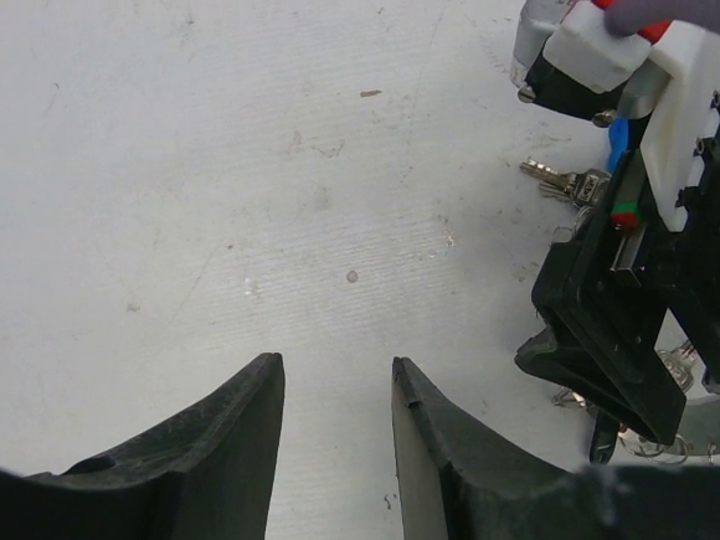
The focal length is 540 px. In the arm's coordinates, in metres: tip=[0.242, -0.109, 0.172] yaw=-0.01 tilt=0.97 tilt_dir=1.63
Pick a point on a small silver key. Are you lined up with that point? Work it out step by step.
Small silver key: at (571, 186)
Where the gripper would land if it went straight down: (376, 356)
Error right in the image ≈ 0.110 m
Error up in the image ≈ 0.096 m
Image right, in the arm's axes = (cos(yaw), sin(yaw)) = (cos(-0.01), sin(-0.01)) = (1.000, -0.010)
Image up, in the arm's axes = (-sin(yaw), cos(yaw)) = (0.010, 1.000)
Move = error right × image right + error up × image up = 0.110 × (1.000, -0.010) + 0.096 × (0.010, 1.000) = (0.111, 0.095) m
Goal = tip + move = (0.242, -0.109) + (0.111, 0.095) = (0.353, -0.014) m
Distance to move = √(0.111² + 0.095²) = 0.146 m
Lined up (within 0.02 m)? 0.146 ≥ 0.02, so no
